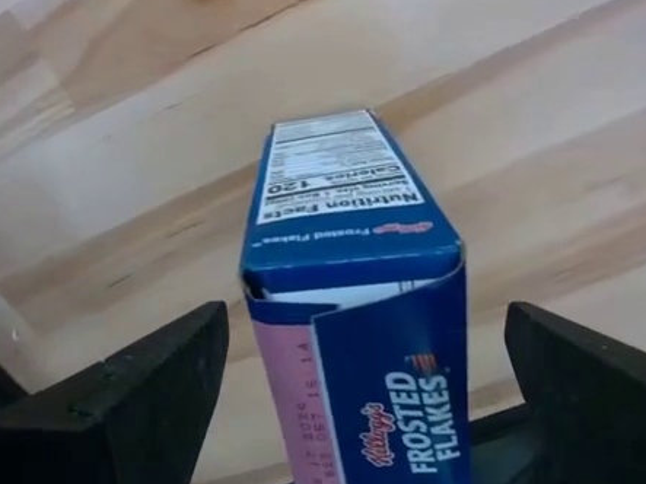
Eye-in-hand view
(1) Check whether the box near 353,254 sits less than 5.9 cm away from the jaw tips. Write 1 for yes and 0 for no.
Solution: 1
